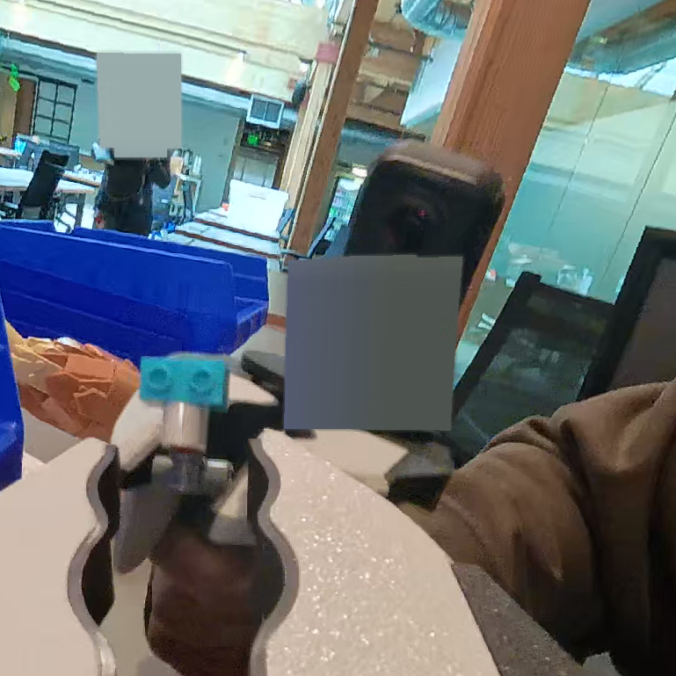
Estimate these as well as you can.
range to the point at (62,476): 0.10 meters
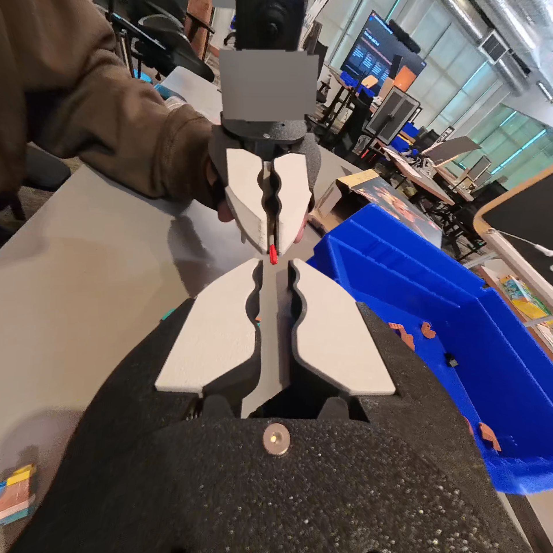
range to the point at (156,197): 0.31 meters
